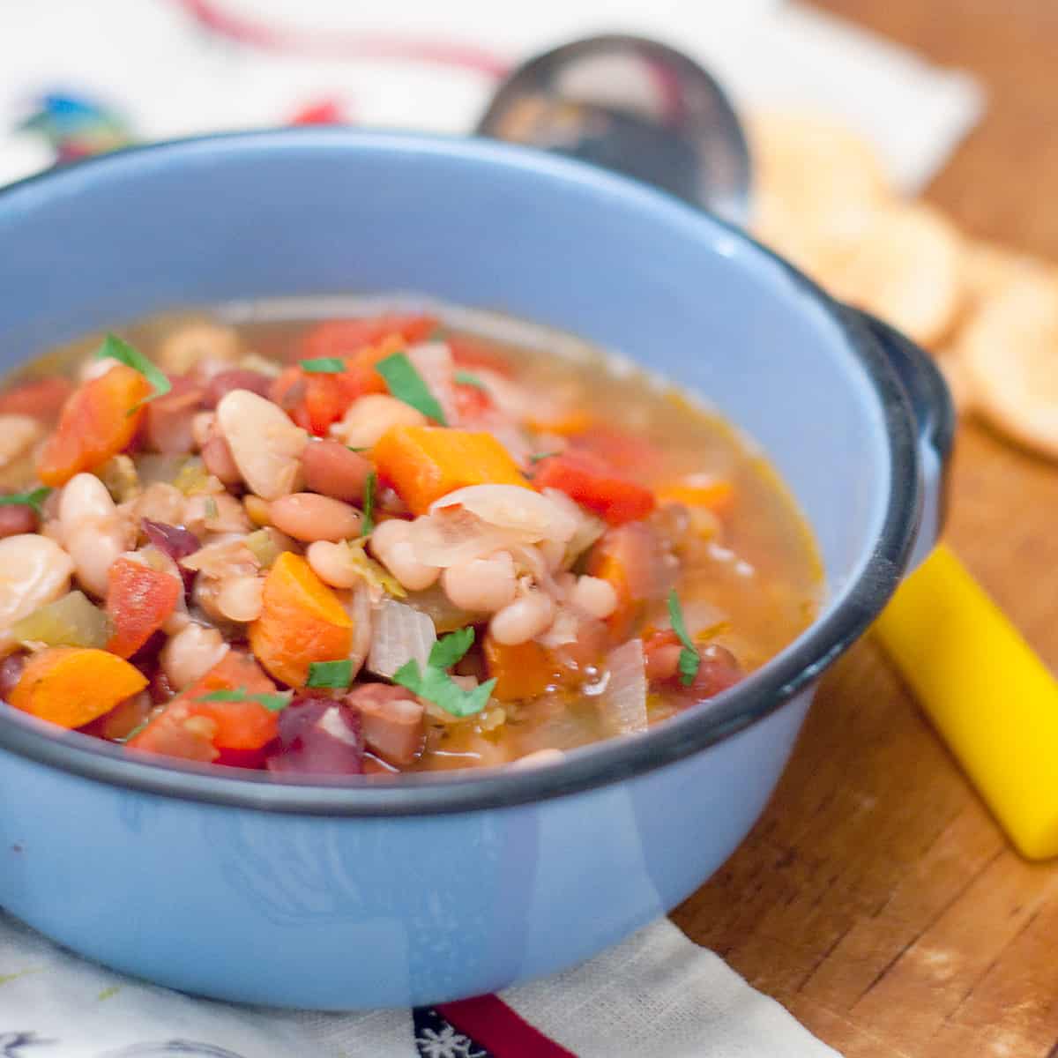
I need to know which is nearer the camera, the white bean seen at (92, 530) or the round cracker seen at (900, 270). Reply in plain English.
Answer:
The white bean is the nearer one.
From this vantage point, how far off is the metal ladle seen at (630, 117)? Reply in plain English.
Answer:
It's 43.4 cm away.
From where this photo was taken, how far away is the chopped onion seen at (515, 511)? Reply in plain English.
Answer:
Close to 30.3 cm.
